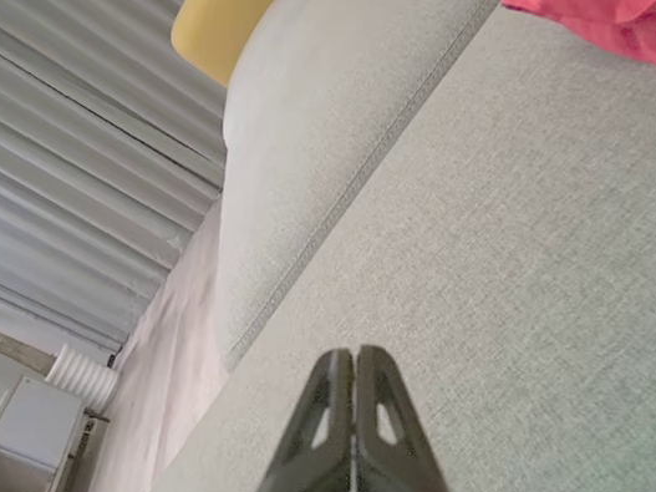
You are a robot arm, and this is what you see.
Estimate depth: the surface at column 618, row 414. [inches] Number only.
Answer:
6.2
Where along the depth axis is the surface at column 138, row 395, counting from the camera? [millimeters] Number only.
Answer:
2770
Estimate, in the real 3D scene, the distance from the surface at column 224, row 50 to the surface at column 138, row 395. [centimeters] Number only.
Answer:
157.9
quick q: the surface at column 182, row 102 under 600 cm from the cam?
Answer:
Yes
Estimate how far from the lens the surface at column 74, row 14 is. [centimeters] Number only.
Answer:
340.7
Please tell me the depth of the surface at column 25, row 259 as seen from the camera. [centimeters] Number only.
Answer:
386.6
